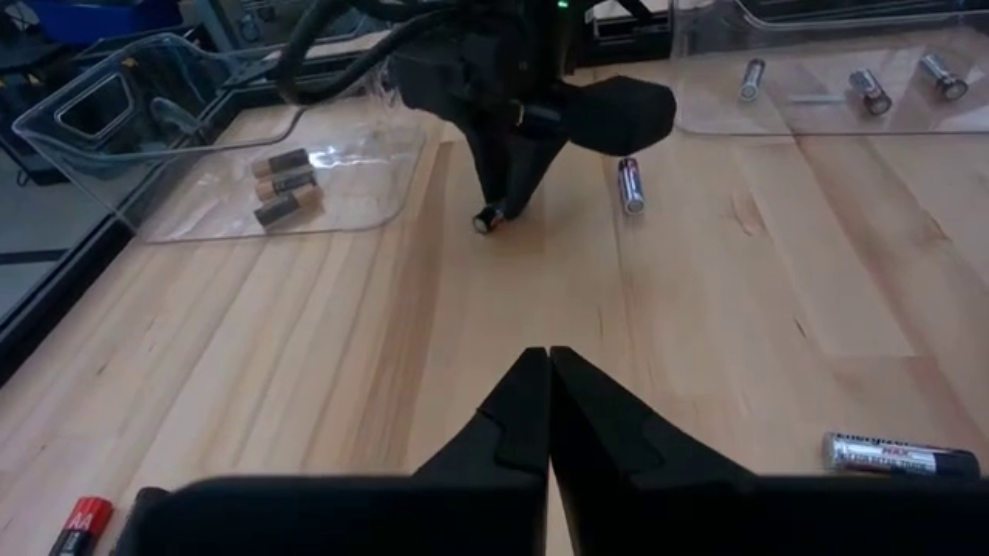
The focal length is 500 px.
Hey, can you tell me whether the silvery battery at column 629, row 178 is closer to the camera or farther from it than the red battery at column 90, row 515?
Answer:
Farther
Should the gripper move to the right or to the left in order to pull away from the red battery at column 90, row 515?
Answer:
Right
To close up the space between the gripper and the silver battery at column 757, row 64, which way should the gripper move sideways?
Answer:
Right
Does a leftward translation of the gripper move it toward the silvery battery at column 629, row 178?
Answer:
No
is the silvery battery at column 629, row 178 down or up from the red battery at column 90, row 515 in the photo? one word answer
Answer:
Up
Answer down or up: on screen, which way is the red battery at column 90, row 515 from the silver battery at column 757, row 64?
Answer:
Down
